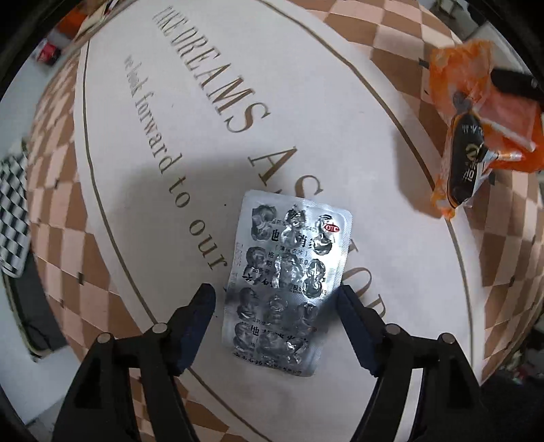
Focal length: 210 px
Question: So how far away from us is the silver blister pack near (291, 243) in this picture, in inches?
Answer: 4.7 in, roughly.

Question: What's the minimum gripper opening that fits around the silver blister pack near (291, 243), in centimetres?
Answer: The silver blister pack near (291, 243): about 6.3 cm.

